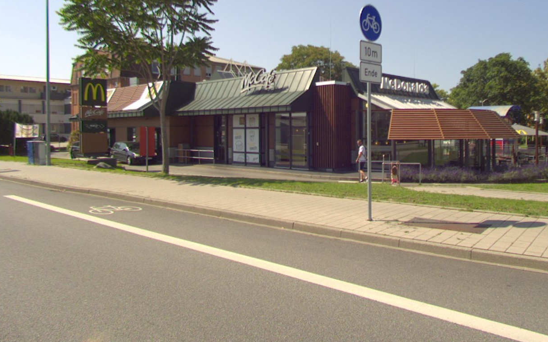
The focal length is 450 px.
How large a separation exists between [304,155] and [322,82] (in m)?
4.38

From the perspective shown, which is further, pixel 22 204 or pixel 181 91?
pixel 181 91

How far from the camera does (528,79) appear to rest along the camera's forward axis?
43.3 metres

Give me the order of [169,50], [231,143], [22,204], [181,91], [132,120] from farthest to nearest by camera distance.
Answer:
[132,120] > [181,91] > [231,143] > [169,50] > [22,204]

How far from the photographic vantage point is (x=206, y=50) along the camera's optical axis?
17451 millimetres

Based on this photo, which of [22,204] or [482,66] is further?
[482,66]

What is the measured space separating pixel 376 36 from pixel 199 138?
24734 mm

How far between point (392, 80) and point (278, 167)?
796 cm

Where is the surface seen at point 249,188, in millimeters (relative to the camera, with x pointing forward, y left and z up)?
(12078, 635, -446)

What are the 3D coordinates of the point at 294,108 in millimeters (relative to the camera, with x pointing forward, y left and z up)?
(22167, -1069, 3072)

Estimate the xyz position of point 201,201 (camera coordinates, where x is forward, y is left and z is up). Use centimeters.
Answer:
(1026, 161, -64)

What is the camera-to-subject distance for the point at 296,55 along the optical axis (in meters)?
64.9

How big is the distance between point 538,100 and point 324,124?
31.6 meters

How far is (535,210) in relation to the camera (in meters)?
7.38

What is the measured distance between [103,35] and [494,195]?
499 inches

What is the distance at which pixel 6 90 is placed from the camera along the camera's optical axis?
257 ft

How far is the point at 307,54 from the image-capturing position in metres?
64.2

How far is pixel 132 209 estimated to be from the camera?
1032cm

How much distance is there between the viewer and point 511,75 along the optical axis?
141 feet

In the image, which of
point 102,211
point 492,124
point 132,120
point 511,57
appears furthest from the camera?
point 511,57

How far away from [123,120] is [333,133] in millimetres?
18983

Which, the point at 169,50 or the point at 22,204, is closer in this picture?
the point at 22,204

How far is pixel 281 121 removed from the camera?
25.2 meters
